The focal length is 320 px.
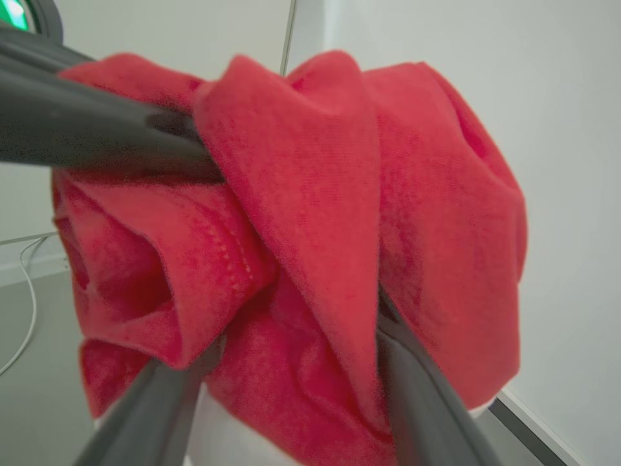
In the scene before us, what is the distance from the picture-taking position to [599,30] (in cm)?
43.9

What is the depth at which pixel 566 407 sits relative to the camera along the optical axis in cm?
53.3

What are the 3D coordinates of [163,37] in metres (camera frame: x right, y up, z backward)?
(-0.278, 0.369, -0.605)

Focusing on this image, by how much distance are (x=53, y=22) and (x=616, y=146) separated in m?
0.62

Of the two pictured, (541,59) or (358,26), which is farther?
(358,26)

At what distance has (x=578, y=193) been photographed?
488 mm

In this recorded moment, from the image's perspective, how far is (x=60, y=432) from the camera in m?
0.44

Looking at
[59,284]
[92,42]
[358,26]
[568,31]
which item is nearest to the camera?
[568,31]

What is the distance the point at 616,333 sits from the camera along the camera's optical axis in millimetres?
468

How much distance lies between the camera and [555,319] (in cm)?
53.6

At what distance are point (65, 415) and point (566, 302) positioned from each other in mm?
842

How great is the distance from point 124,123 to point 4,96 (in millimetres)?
18

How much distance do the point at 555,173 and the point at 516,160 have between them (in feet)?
0.21

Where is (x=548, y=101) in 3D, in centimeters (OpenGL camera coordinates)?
(36.7, 20.3, -50.2)

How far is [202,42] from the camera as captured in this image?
2.117 ft

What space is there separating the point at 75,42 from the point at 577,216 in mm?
870

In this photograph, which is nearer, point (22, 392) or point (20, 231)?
point (22, 392)

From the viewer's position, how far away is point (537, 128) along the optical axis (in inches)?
20.48

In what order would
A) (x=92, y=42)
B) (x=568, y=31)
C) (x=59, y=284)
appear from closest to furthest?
(x=568, y=31)
(x=92, y=42)
(x=59, y=284)

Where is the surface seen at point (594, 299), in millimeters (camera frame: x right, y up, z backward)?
(445, -103, -487)

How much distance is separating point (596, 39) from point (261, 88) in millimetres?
603

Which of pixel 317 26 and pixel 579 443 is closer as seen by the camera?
pixel 579 443

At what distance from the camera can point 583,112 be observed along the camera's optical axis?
47.0 centimetres
